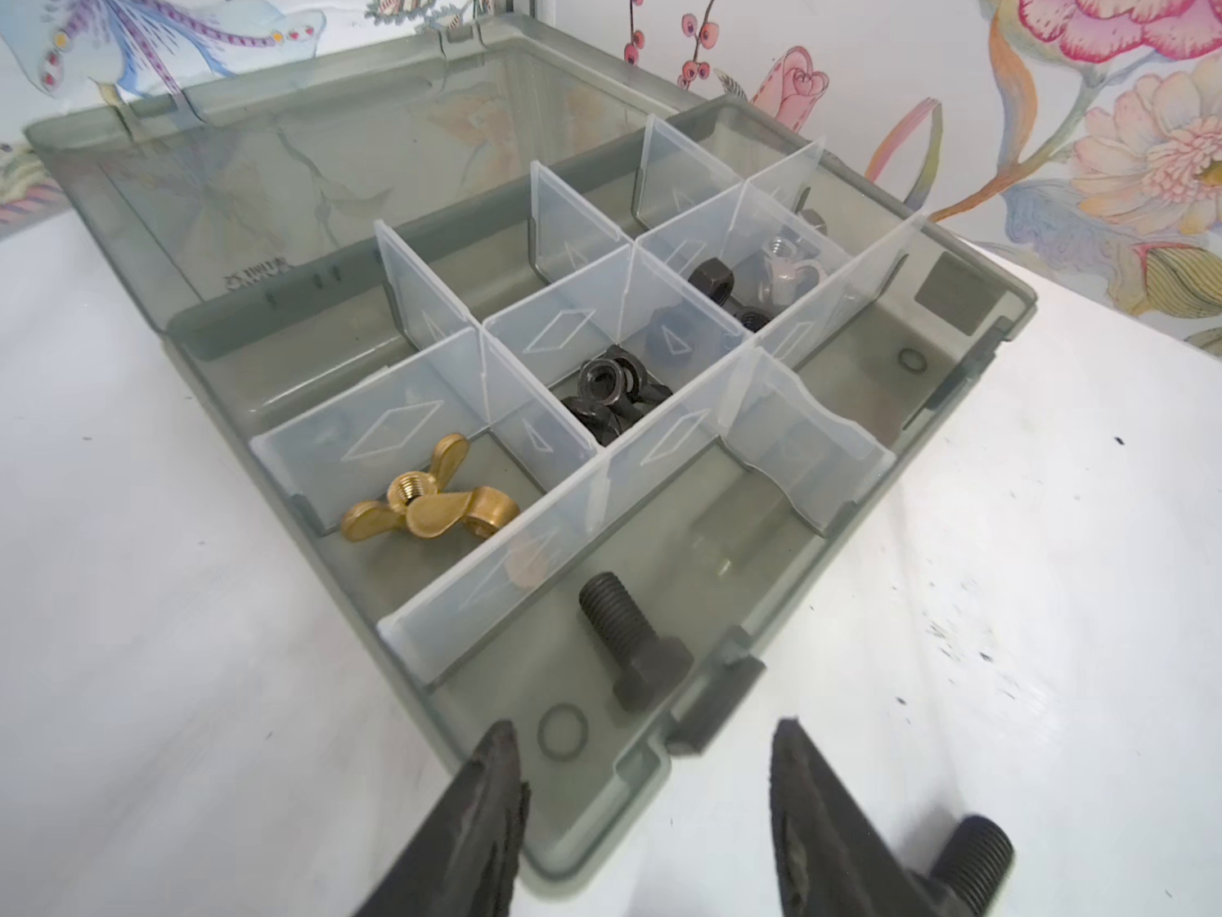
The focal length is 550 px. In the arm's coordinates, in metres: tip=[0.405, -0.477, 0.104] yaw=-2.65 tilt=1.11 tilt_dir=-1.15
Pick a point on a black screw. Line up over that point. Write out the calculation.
Black screw: pixel (629, 645)
Spot straight below the gripper: (620, 784)
Error right in the image ≈ 0.004 m
Error up in the image ≈ 0.040 m
Image right, in the arm's axes = (cos(yaw), sin(yaw)) = (cos(-2.65), sin(-2.65)) = (-0.882, -0.472)
Image up, in the arm's axes = (-sin(yaw), cos(yaw)) = (0.472, -0.882)
Move = error right × image right + error up × image up = 0.004 × (-0.882, -0.472) + 0.040 × (0.472, -0.882) = (0.015, -0.037) m
Target = tip + move = (0.405, -0.477) + (0.015, -0.037) = (0.420, -0.514) m
Length of the move = √(0.015² + (-0.037)²) = 0.040 m
Lined up to begin with (within 0.02 m)? 0.040 ≥ 0.02, so no
